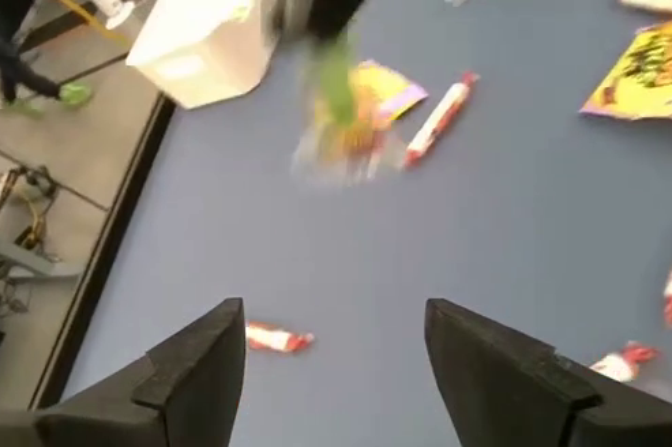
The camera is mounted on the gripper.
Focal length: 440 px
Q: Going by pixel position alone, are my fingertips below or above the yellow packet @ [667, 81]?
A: Below
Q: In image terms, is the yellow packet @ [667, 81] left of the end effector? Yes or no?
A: No
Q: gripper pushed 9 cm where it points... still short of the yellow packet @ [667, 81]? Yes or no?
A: Yes
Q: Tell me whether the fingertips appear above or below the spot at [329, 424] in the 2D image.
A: Above
